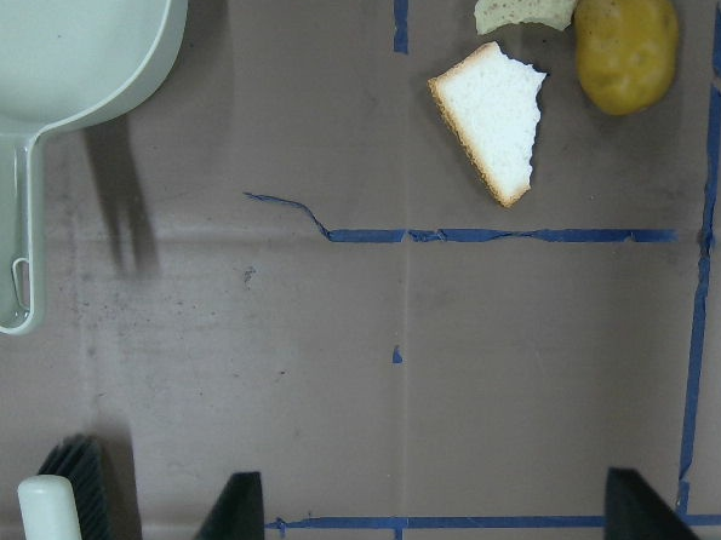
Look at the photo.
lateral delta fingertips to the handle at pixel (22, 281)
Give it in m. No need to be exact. left: 0.26m
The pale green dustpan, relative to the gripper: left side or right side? left
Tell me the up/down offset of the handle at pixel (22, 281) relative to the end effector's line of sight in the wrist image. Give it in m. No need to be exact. up: 0.03m
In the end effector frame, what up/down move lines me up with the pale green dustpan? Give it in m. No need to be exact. up: 0.20m
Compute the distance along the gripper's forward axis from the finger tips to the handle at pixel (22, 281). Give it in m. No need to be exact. about 0.22m
